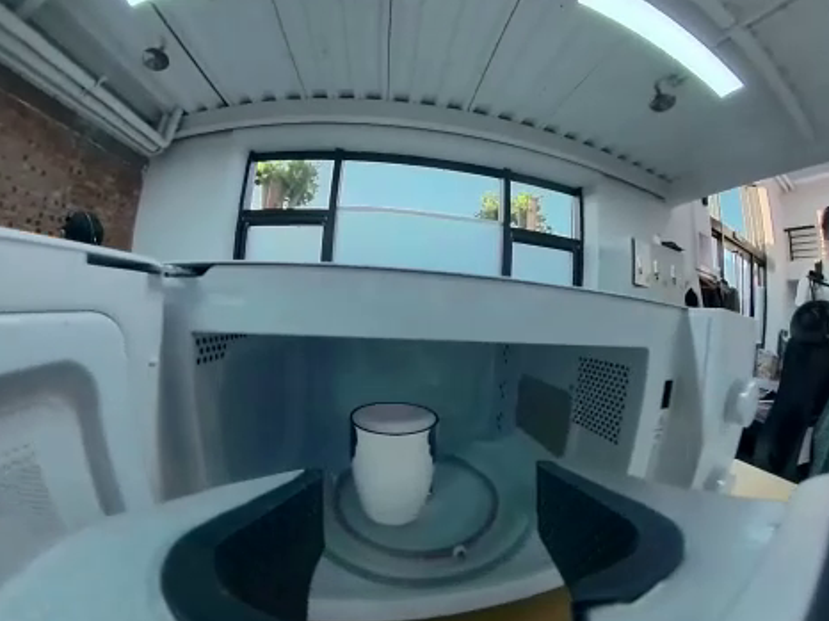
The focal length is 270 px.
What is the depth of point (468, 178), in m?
2.37
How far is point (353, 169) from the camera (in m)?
2.24
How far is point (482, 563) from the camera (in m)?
0.17
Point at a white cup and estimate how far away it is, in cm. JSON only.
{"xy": [394, 461], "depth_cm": 19.1}
